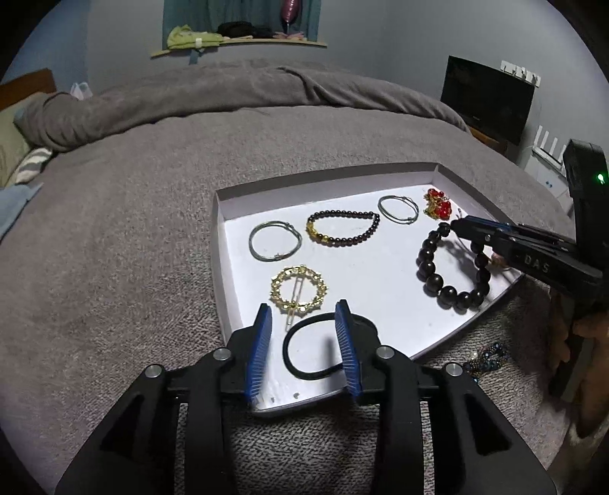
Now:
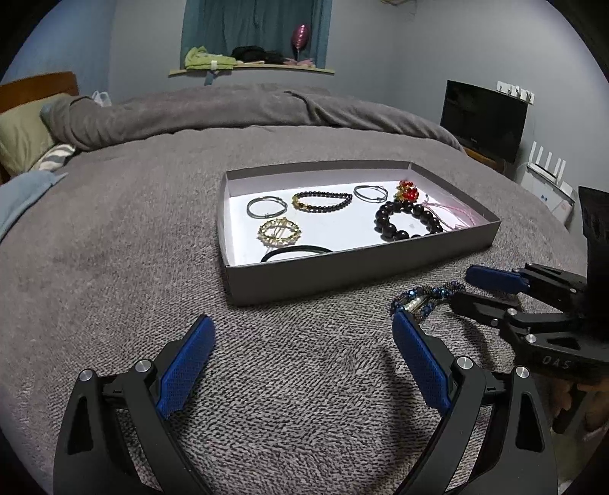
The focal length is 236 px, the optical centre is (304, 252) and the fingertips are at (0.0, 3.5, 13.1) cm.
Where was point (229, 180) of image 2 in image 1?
[222, 201]
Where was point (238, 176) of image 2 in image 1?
[233, 194]
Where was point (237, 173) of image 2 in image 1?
[231, 191]
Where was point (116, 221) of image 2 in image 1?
[90, 266]
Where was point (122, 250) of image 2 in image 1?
[102, 316]
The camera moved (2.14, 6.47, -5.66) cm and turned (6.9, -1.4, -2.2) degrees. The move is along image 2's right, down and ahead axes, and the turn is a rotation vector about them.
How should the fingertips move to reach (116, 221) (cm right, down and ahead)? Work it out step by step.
In image 1: (90, 266)
Lens distortion: too large to triangulate
Estimated depth ≈ 22.6 cm
Right of the camera ≈ -23.8 cm
Down from the camera ≈ -3.9 cm
From the fingertips = (right, down, depth) - fingertips = (-23.8, -3.9, 22.6) - (0.0, 3.5, 13.1) = (-23.8, -7.4, 9.5) cm
Would closing now pinch that exact spot? no
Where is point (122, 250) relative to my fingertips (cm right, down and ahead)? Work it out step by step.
In image 1: (102, 316)
Lens distortion: too large to triangulate
Estimated depth ≈ 18.6 cm
Right of the camera ≈ -18.4 cm
Down from the camera ≈ -0.2 cm
From the fingertips = (right, down, depth) - fingertips = (-18.4, -0.2, 18.6) - (0.0, 3.5, 13.1) = (-18.4, -3.7, 5.5) cm
Would closing now pinch that exact spot? no
